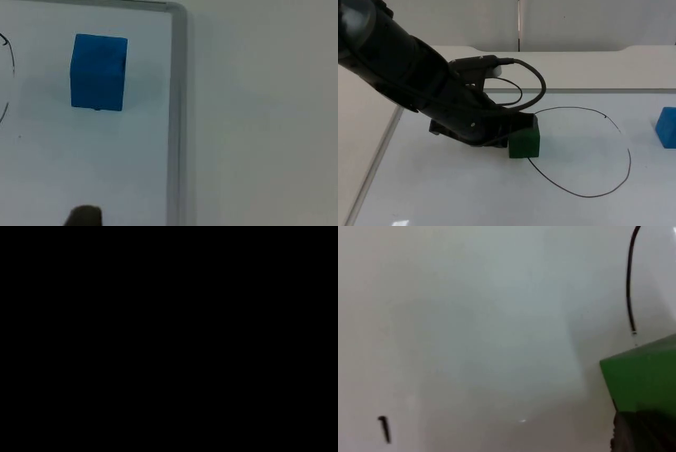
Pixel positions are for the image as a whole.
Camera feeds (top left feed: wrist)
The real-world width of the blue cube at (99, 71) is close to 4.9 centimeters.
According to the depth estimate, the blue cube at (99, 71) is 44.1 centimeters from the camera.
